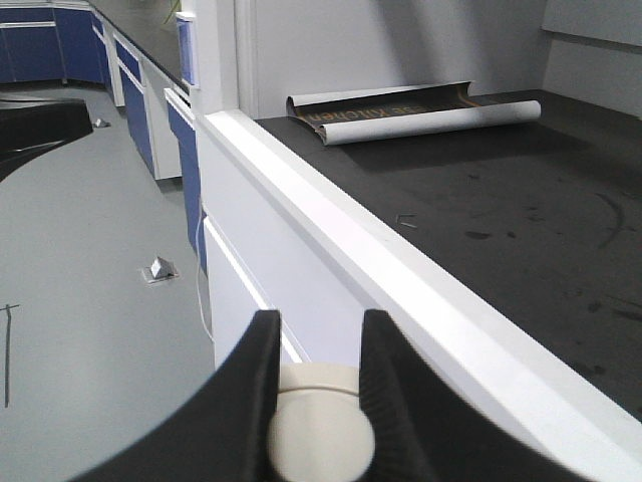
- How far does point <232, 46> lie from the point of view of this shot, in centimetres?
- 78.1 centimetres
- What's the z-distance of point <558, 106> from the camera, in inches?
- 40.7 inches
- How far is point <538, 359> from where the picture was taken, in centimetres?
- 34.4 centimetres
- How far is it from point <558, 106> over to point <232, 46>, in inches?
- 26.8 inches
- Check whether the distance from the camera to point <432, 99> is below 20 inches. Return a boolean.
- false
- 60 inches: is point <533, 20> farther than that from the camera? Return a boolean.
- false
